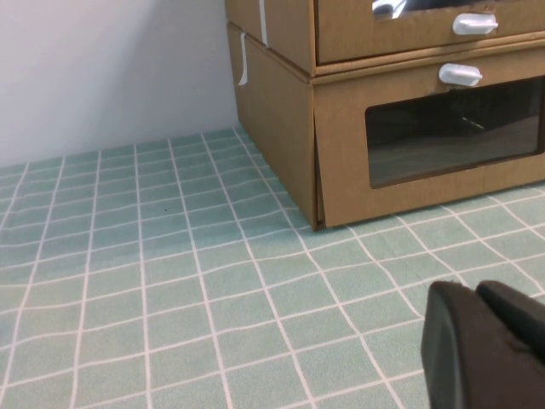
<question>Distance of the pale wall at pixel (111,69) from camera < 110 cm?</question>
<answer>yep</answer>
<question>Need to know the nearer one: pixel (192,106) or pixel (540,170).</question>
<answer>pixel (540,170)</answer>
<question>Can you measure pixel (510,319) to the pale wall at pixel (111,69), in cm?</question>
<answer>64.4 cm</answer>
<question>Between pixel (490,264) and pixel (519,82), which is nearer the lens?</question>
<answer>pixel (490,264)</answer>
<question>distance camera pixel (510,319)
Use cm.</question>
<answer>9.6 cm</answer>
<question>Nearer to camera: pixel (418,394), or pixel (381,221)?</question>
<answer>pixel (418,394)</answer>
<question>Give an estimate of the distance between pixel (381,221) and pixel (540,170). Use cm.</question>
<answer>16.7 cm</answer>
